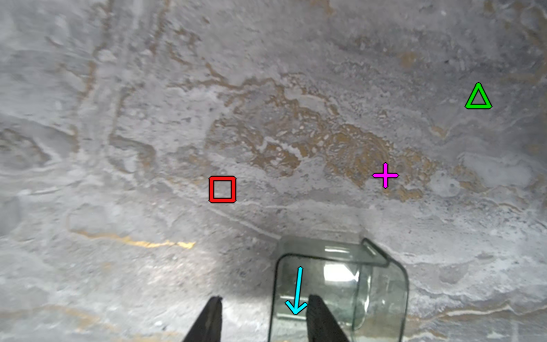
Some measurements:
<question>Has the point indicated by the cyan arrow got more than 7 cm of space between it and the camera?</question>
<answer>yes</answer>
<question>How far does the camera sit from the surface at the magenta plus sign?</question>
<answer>12.9 cm</answer>
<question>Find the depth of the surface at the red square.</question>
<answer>12.5 cm</answer>
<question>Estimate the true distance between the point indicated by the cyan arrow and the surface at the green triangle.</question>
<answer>14.9 cm</answer>
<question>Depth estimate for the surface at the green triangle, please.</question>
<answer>13.0 cm</answer>
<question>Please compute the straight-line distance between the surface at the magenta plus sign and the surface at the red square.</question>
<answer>8.9 cm</answer>
